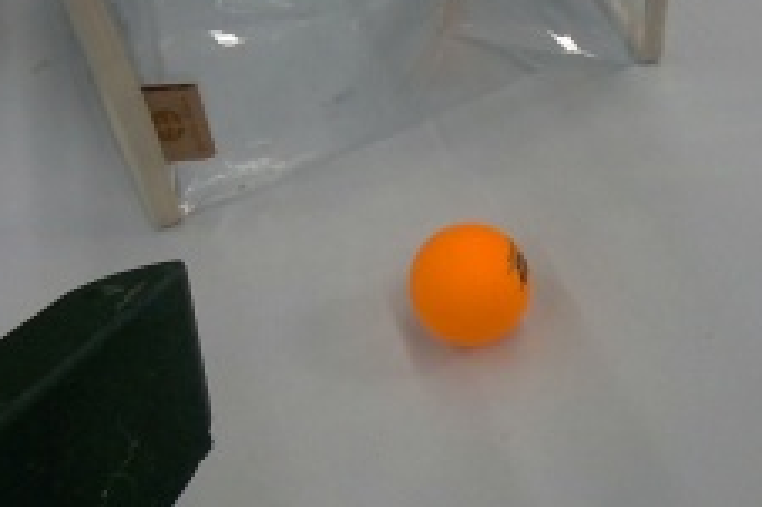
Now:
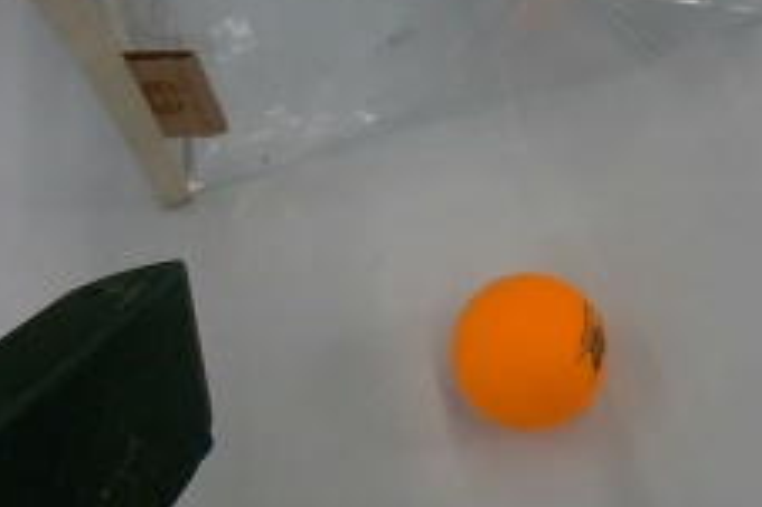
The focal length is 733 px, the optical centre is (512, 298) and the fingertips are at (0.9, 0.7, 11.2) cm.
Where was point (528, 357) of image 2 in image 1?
[469, 274]
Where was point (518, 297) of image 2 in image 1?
[457, 233]
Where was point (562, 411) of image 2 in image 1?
[501, 315]
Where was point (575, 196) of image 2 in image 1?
[493, 191]
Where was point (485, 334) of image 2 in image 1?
[434, 263]
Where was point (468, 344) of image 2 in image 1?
[422, 274]
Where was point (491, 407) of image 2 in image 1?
[444, 326]
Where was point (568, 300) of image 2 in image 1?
[496, 233]
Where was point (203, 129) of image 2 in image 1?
[197, 153]
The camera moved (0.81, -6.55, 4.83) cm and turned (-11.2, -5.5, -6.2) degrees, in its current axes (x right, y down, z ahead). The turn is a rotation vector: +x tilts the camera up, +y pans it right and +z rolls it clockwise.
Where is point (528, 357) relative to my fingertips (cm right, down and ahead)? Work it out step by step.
Same point in image 1: (469, 274)
Lens distortion: small
Corrected for the turn = (469, 274) rotated by (11.2, 5.5, 6.2) degrees = (550, 127)
Shift in y = 127 - 357 = -230 px
Pixels from centre = 127 - 298 = -171 px
Depth = (focal length * move down - pixels from centre * move ahead) / shift = (733 * (-6.55) - (-171) * 4.83) / (-230) = (-4801.15 - (-825.93)) / (-230) = -3975.22 / (-230) = 17.3 cm
Right of the camera = (x - centre x) * depth / focal length = (528 - 512) * 17.3 / 733 = 0.4 cm
Down from the camera = (y - centre y) * depth / focal length = (357 - 298) * 17.3 / 733 = 1.4 cm
Offset = (right, down, depth) - fingertips = (0.4, 1.4, 17.3) - (0.9, 0.7, 11.2) = (-0.5, 0.7, 6.1) cm
Between the fingers? no
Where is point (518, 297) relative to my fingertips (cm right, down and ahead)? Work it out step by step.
Same point in image 1: (457, 233)
Lens distortion: small
Corrected for the turn = (457, 233) rotated by (11.2, 5.5, 6.2) degrees = (542, 83)
Shift in y = 83 - 297 = -214 px
Pixels from centre = 83 - 298 = -215 px
Depth = (focal length * move down - pixels from centre * move ahead) / shift = (733 * (-6.55) - (-215) * 4.83) / (-214) = (-4801.15 - (-1038.45)) / (-214) = -3762.7 / (-214) = 17.6 cm
Right of the camera = (x - centre x) * depth / focal length = (518 - 512) * 17.6 / 733 = 0.1 cm
Down from the camera = (y - centre y) * depth / focal length = (297 - 298) * 17.6 / 733 = 0.0 cm
Offset = (right, down, depth) - fingertips = (0.1, 0.0, 17.6) - (0.9, 0.7, 11.2) = (-0.8, -0.7, 6.4) cm
Between the fingers? no
